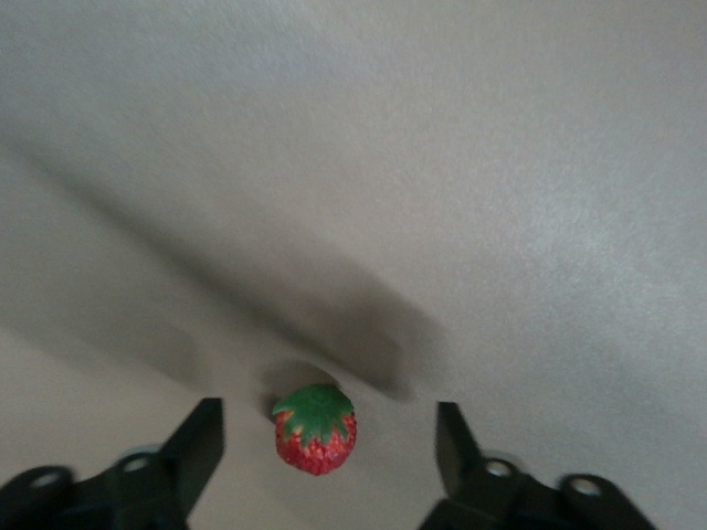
pre-approach gripper alignment for the red strawberry at 315,420:
Left: 5 mm, up: 9 mm
